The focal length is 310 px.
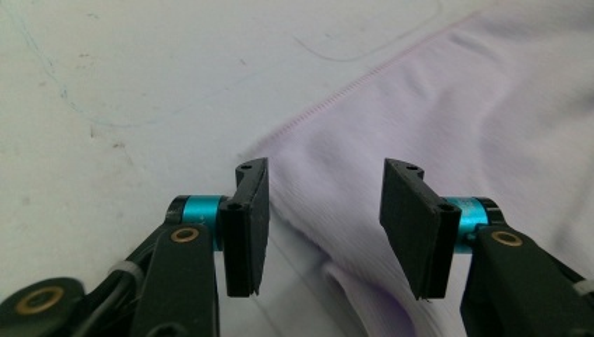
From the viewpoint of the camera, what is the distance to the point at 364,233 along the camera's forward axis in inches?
5.59

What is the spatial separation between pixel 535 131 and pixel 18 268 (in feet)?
0.911

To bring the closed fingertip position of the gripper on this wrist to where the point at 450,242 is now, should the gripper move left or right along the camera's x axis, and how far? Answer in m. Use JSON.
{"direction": "right", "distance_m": 0.027}

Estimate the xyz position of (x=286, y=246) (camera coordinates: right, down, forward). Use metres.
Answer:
(-0.005, 0.034, 0.133)

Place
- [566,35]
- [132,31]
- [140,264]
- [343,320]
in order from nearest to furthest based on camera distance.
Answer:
[140,264] < [343,320] < [132,31] < [566,35]

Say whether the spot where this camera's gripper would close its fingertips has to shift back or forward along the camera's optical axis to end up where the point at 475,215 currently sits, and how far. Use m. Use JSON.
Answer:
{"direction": "back", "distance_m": 0.036}

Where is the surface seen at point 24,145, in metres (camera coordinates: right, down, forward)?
(-0.124, -0.011, 0.138)

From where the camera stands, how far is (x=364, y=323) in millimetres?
123

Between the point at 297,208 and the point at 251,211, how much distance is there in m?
0.069

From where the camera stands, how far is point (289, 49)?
197 millimetres

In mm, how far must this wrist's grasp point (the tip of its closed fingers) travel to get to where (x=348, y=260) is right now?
41

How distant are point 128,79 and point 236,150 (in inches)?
2.93

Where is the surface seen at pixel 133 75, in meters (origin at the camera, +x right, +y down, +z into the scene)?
(-0.090, -0.052, 0.167)

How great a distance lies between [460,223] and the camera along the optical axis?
0.077m

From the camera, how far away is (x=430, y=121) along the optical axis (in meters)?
0.184

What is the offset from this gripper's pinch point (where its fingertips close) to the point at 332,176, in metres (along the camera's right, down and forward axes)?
(0.008, -0.004, 0.041)

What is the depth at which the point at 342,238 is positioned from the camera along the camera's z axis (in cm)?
13.9

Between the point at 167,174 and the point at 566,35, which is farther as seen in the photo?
the point at 566,35

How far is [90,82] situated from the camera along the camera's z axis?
0.160 meters

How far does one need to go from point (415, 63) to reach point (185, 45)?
0.152 meters

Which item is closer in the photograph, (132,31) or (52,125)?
(52,125)

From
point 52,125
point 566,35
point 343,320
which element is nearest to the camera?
point 343,320

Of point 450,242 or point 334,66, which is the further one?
point 334,66

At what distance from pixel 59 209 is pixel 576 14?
1.379 feet

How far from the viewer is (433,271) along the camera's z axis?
7.4cm

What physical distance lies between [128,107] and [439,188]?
0.168 m

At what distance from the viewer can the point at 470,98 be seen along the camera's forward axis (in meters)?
0.200
